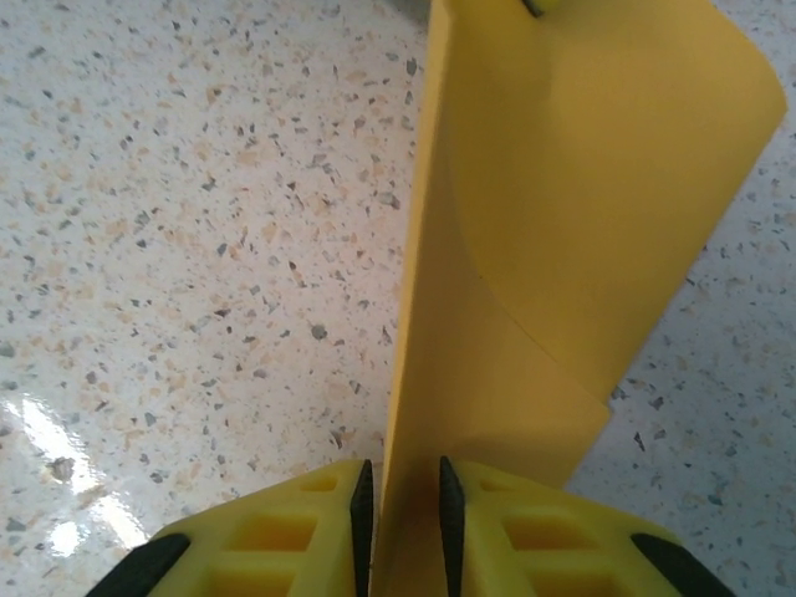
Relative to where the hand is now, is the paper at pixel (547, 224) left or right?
right
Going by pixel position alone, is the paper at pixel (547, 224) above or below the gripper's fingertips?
above
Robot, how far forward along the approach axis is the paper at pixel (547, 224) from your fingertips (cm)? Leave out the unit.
5.0
